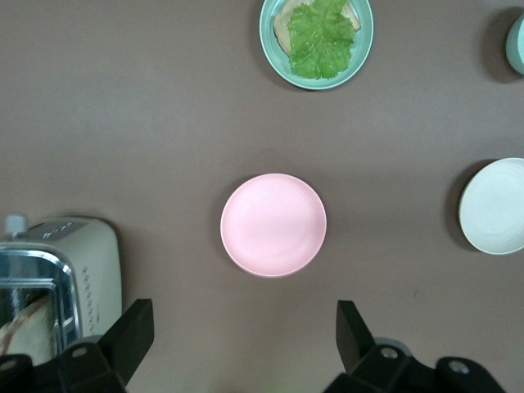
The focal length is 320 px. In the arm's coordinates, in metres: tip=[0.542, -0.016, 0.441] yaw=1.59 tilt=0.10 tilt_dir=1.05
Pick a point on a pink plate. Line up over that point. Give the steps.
Pink plate: at (273, 223)
Going straight down, the gripper lands at: (238, 201)
Error right in the image: about 0.066 m
Error up in the image: about -0.045 m
Image right, in the arm's axes = (cos(yaw), sin(yaw)) = (cos(1.59), sin(1.59)) = (-0.019, 1.000)
Image up, in the arm's axes = (-sin(yaw), cos(yaw)) = (-1.000, -0.019)
Move = error right * image right + error up * image up = 0.066 * (-0.019, 1.000) + (-0.045) * (-1.000, -0.019) = (0.044, 0.067) m
Goal = tip + move = (0.542, -0.016) + (0.044, 0.067) = (0.586, 0.051) m
Distance to move = sqrt(0.044^2 + 0.067^2) = 0.080 m
Lined up to begin with (within 0.02 m)? 0.080 >= 0.02, so no
